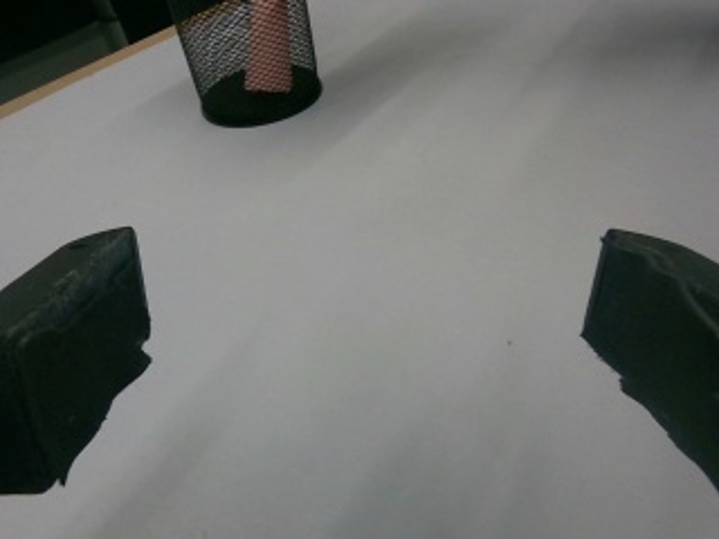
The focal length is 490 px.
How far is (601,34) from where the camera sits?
351 mm

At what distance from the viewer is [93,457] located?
14.9 centimetres

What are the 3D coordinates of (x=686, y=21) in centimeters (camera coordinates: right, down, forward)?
(22.9, -17.5, 35.4)

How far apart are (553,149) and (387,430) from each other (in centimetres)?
17.5

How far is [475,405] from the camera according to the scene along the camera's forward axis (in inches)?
5.95

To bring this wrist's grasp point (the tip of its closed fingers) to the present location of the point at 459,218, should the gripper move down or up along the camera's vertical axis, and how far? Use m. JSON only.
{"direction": "up", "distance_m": 0.024}

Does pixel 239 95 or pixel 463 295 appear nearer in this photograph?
pixel 463 295

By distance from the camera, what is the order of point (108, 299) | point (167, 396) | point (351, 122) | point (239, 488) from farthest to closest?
point (351, 122) → point (167, 396) → point (239, 488) → point (108, 299)

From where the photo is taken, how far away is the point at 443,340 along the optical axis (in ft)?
0.559

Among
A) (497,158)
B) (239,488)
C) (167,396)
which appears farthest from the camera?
(497,158)

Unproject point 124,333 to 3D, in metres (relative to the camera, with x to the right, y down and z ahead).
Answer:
(-0.042, 0.012, 0.085)

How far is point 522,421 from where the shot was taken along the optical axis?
0.146m

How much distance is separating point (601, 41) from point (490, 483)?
0.327m

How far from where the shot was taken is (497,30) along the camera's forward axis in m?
0.379

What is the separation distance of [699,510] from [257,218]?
192mm

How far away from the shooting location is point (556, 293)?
0.182 m

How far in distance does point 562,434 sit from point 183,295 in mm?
149

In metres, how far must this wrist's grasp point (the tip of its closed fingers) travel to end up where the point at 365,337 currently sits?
0.067

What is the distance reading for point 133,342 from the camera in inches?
3.49

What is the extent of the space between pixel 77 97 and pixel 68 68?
4.887 ft

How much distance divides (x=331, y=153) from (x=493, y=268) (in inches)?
4.74

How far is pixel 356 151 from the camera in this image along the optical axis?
27.0 cm

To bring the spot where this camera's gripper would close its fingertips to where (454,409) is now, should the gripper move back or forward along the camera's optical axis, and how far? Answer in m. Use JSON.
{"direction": "forward", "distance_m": 0.039}

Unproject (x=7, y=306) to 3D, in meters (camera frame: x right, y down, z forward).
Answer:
(-0.050, 0.005, 0.066)

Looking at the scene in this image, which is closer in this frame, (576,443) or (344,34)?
(576,443)

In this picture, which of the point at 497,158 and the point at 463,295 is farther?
the point at 497,158

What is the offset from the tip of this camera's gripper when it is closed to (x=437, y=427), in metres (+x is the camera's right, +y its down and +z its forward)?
(0.019, 0.045, 0.035)
